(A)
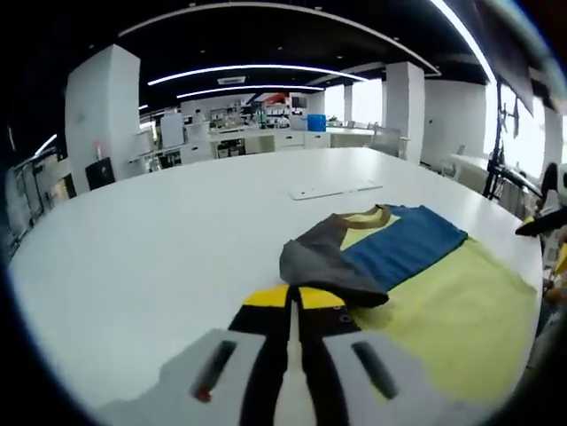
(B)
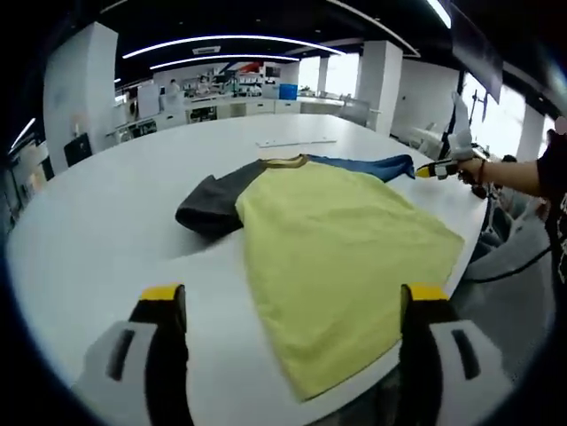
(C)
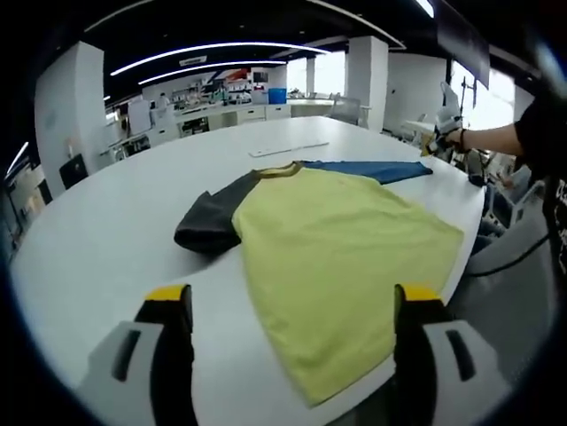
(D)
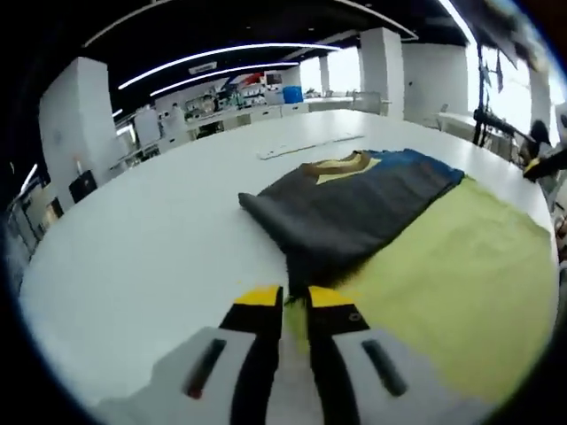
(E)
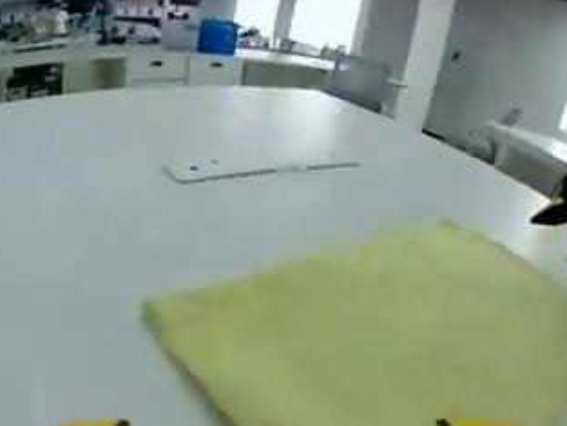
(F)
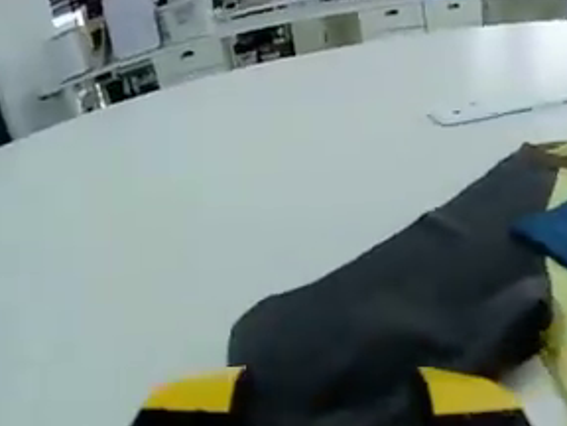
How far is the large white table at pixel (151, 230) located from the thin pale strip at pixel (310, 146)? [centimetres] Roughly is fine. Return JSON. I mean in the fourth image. {"estimate_cm": 37}
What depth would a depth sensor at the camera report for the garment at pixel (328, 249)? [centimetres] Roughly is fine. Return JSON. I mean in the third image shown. {"estimate_cm": 25}
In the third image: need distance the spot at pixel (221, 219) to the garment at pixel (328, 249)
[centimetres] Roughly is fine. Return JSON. {"estimate_cm": 17}
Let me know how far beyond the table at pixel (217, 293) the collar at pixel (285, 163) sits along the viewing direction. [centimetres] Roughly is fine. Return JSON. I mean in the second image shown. {"estimate_cm": 26}
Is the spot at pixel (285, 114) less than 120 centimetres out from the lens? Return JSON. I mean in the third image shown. {"estimate": false}
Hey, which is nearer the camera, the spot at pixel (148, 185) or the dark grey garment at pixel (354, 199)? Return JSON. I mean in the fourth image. {"estimate": "dark grey garment at pixel (354, 199)"}
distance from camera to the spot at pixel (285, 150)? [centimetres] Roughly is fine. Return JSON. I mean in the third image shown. {"estimate_cm": 60}
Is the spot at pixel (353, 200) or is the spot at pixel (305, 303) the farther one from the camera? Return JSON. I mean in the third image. {"estimate": "spot at pixel (353, 200)"}
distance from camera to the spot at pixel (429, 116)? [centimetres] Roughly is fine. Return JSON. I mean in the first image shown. {"estimate_cm": 366}
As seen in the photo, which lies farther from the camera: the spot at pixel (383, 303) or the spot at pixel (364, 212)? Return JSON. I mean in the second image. {"estimate": "spot at pixel (364, 212)"}
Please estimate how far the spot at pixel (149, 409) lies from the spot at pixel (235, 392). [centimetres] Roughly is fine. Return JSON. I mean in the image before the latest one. {"estimate_cm": 5}
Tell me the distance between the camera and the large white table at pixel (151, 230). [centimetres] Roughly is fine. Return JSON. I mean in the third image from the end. {"estimate_cm": 22}
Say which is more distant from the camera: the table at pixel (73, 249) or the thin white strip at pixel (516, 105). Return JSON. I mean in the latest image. {"estimate": "thin white strip"}
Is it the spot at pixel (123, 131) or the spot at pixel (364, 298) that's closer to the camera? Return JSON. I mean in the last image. {"estimate": "spot at pixel (364, 298)"}
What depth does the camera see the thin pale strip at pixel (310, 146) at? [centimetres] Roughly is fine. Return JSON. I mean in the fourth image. {"estimate_cm": 42}
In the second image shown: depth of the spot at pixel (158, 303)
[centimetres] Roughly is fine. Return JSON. {"estimate_cm": 7}
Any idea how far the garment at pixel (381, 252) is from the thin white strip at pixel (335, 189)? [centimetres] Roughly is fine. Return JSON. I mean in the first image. {"estimate_cm": 26}
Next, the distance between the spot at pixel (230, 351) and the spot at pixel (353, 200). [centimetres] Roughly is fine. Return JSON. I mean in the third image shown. {"estimate_cm": 32}
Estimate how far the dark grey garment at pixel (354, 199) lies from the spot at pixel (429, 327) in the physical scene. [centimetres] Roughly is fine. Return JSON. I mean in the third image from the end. {"estimate_cm": 16}
